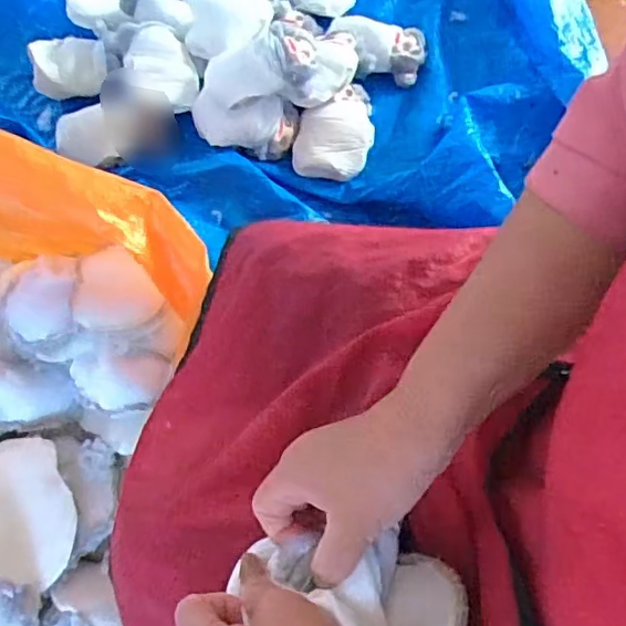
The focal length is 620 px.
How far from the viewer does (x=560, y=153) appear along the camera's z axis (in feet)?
1.07

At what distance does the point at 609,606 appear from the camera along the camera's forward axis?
214 millimetres

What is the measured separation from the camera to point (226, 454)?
445 millimetres

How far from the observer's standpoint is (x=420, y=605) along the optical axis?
35.3 centimetres

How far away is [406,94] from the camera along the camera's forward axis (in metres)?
1.04

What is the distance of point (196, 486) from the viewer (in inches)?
17.25

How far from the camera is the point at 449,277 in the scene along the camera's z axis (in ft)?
1.60

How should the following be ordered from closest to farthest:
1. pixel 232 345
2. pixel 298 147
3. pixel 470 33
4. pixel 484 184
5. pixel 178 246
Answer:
pixel 232 345, pixel 178 246, pixel 484 184, pixel 298 147, pixel 470 33

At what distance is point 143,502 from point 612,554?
333 millimetres

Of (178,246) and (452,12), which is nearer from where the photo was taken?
(178,246)

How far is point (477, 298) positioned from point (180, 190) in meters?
0.73

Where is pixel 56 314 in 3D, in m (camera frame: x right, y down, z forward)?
(-0.276, 0.002, 0.669)

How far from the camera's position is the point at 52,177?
1.908ft

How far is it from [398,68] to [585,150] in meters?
0.81

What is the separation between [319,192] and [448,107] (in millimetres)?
271

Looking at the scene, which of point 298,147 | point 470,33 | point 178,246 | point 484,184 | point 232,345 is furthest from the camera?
point 470,33

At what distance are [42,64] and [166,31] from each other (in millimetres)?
213

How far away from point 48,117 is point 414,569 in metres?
0.94

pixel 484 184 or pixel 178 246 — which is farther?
pixel 484 184

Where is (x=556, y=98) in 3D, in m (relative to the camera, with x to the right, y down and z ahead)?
(0.386, -0.338, 0.983)

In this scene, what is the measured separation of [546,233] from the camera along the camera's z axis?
12.55 inches

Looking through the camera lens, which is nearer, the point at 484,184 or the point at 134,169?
the point at 484,184

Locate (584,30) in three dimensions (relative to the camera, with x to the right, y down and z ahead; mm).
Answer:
(458, -477, 1048)
